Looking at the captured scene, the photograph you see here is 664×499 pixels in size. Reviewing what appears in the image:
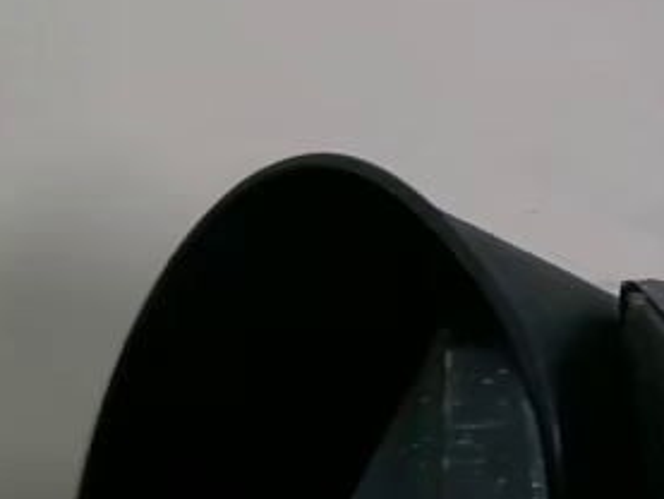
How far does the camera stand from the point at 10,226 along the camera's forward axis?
16.7 cm

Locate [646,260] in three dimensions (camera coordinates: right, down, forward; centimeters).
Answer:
(6.8, 0.2, 19.8)

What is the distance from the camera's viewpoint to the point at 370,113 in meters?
0.196

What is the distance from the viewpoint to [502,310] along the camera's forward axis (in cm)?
8.2

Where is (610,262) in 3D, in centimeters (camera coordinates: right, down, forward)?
(5.9, 0.3, 19.7)

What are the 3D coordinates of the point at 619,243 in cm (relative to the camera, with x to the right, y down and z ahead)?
(6.2, -0.1, 19.9)

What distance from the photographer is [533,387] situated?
0.074 meters

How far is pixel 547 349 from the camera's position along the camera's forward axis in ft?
0.255

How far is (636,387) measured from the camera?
81 mm

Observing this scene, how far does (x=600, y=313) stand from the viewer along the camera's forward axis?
0.090 metres

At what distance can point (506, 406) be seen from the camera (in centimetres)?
7.3

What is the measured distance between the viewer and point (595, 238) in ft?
0.648

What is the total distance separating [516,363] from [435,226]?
23 millimetres
